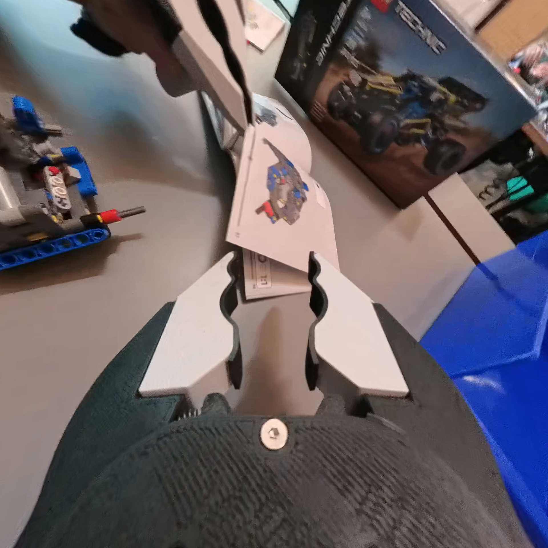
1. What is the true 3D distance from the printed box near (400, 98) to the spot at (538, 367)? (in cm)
38.4
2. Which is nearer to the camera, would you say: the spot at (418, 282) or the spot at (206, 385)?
spot at (206, 385)
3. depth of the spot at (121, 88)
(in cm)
21.1
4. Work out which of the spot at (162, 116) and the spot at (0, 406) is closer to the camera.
spot at (0, 406)
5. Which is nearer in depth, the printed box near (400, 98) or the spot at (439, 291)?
printed box near (400, 98)
